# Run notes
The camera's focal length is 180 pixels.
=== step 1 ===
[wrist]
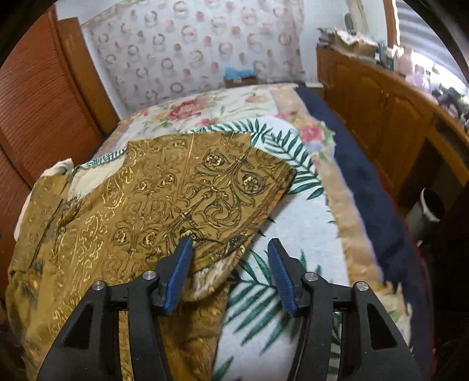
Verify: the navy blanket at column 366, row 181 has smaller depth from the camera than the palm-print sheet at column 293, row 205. no
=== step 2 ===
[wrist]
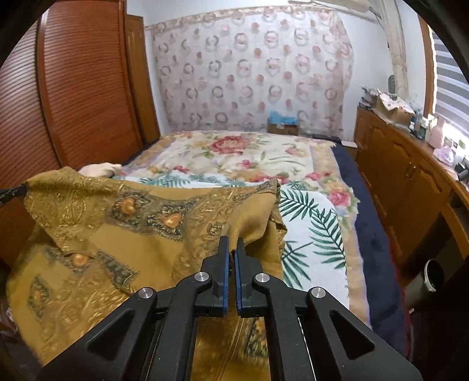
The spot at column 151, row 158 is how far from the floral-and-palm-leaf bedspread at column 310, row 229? 106.3 cm
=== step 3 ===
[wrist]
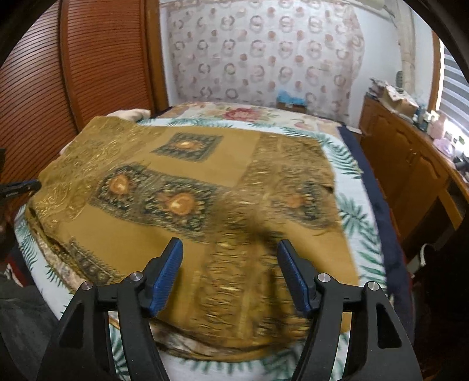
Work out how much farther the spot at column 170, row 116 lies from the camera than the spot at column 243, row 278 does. 102.5 cm
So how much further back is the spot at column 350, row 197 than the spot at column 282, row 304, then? 8.9 cm
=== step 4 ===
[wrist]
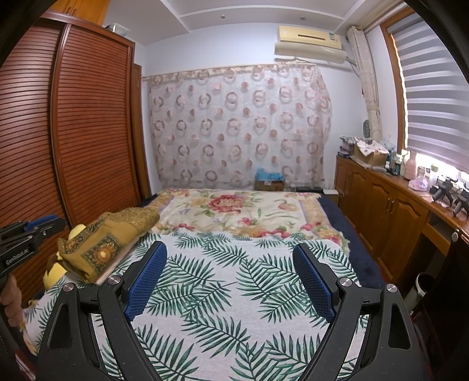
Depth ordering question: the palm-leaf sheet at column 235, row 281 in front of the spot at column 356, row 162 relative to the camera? yes
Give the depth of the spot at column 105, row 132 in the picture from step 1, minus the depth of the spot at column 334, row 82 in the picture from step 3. -28.6 cm
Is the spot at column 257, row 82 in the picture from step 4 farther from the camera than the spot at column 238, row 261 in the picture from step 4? yes
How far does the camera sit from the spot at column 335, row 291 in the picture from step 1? 6.5 cm
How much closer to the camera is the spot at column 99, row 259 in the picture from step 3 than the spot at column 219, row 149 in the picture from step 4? 195.3 cm
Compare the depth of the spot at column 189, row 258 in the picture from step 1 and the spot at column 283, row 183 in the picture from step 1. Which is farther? the spot at column 283, row 183 in the picture from step 1
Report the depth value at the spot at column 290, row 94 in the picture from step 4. 174.0 cm
